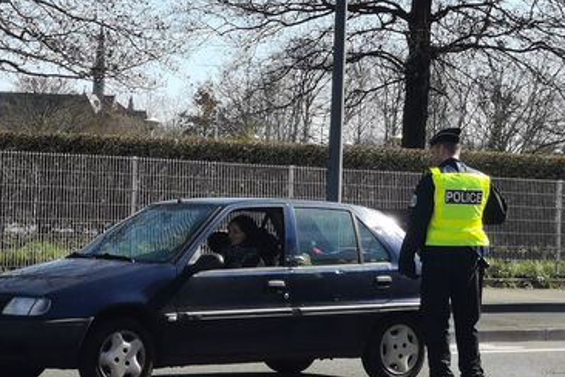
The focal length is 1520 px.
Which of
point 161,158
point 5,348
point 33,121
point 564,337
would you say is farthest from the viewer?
point 33,121

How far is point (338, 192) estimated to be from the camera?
1881 cm

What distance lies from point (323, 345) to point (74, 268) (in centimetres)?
204

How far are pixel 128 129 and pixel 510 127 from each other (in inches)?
600

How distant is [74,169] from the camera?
22.2 m

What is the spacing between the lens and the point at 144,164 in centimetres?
2283

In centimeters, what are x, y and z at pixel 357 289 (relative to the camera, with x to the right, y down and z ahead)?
(59, 79, 1193)

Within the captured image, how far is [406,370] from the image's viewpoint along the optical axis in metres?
12.2

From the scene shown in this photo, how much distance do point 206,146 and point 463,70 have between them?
831cm

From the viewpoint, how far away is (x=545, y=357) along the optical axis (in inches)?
612

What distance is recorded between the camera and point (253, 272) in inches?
454

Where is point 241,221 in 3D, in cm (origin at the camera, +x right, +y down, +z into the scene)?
(-32, 26, 1184)

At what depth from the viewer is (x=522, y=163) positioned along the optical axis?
28.1 metres

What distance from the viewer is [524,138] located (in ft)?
192

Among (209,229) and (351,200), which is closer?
(209,229)

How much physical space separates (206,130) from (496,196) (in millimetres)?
38358

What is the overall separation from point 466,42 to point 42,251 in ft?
37.2

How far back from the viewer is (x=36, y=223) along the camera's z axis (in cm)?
2196

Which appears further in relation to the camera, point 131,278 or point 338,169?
point 338,169

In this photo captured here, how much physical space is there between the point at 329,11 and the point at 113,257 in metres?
19.1

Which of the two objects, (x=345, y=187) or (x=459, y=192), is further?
(x=345, y=187)

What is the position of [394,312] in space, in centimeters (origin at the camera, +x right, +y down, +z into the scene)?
(89, 99, 1212)

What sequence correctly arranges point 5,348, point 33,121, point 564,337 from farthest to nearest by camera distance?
point 33,121 → point 564,337 → point 5,348
